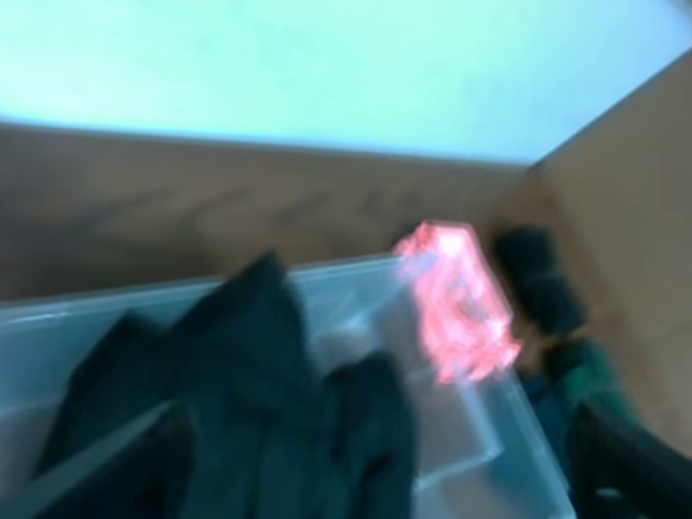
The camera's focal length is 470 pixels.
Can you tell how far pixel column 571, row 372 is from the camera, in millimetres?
about 622 millimetres
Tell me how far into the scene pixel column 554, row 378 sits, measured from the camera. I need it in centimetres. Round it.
about 63 centimetres
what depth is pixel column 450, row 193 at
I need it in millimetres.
about 740 millimetres
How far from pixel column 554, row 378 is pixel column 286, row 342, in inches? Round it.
about 19 inches
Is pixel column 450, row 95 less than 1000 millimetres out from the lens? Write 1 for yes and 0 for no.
1
